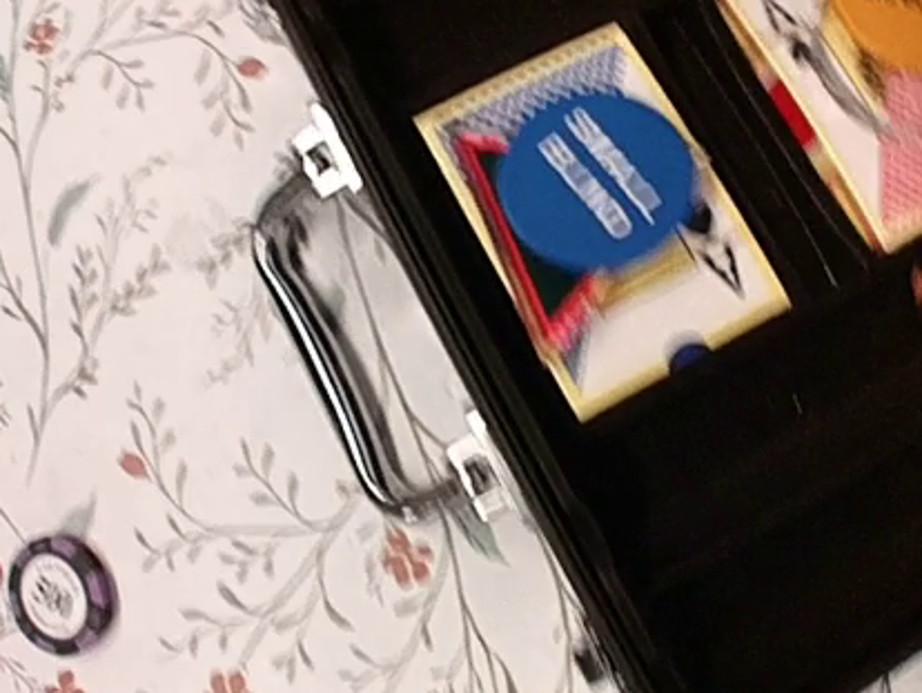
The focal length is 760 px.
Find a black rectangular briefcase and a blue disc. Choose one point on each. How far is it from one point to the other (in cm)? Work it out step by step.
Black rectangular briefcase: pixel (793, 509), depth ≈ 19.1 cm
Blue disc: pixel (602, 172), depth ≈ 18.1 cm
Offset across the image ≈ 9.9 cm
Depth offset = 19.1 - 18.1 = 1.0 cm
Total distance = √(offset across the image² + depth offset²) = √(9.9² + 1.0²) = 10.0 cm
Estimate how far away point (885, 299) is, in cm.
20.8
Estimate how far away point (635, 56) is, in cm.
19.8
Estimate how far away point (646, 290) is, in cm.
19.2
